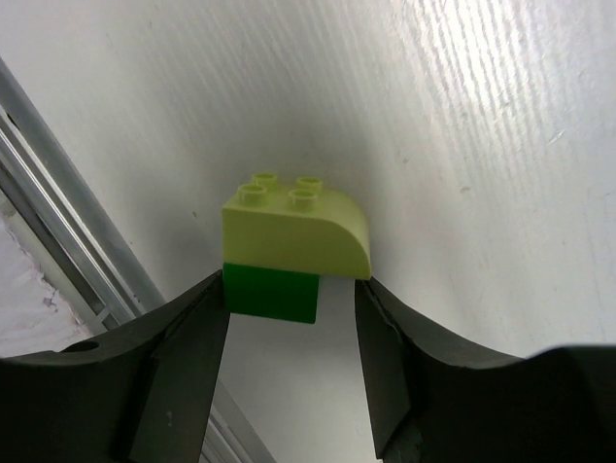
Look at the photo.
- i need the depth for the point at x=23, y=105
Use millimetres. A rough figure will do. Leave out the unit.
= 147
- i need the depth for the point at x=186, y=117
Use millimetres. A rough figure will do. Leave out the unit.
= 136
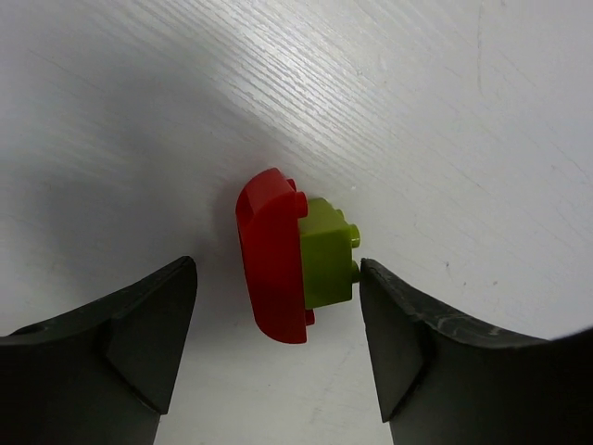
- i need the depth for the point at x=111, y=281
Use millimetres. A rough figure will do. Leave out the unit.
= 149
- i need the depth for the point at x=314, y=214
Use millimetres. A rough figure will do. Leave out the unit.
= 140
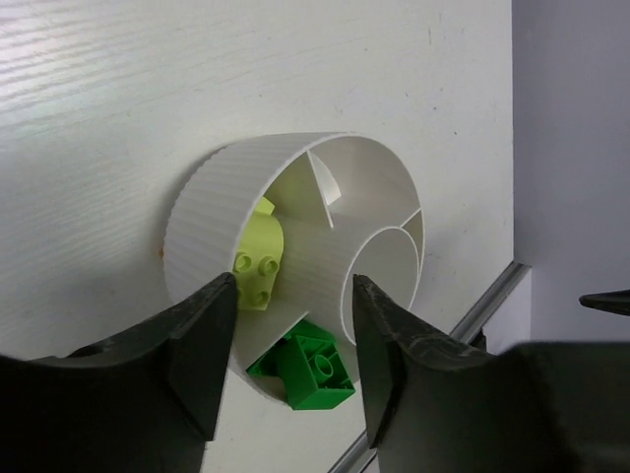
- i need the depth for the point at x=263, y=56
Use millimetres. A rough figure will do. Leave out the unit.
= 254
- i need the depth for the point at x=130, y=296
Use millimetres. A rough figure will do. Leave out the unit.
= 226
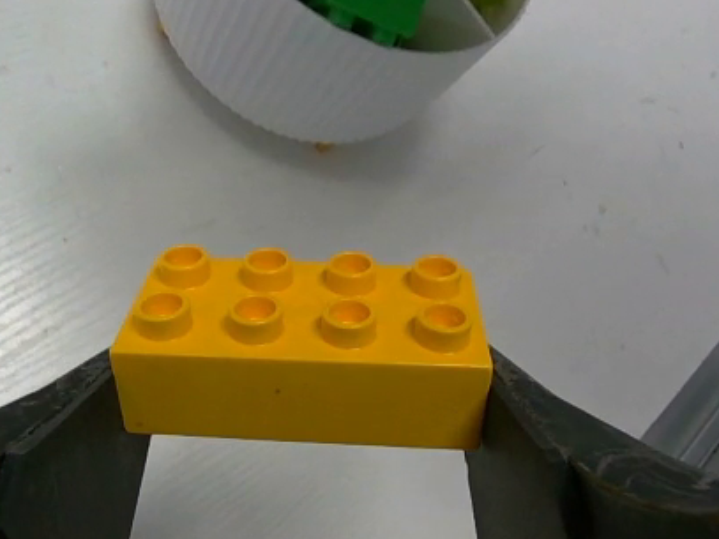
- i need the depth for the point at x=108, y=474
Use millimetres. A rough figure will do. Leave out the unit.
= 113
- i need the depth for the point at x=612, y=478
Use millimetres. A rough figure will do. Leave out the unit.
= 76
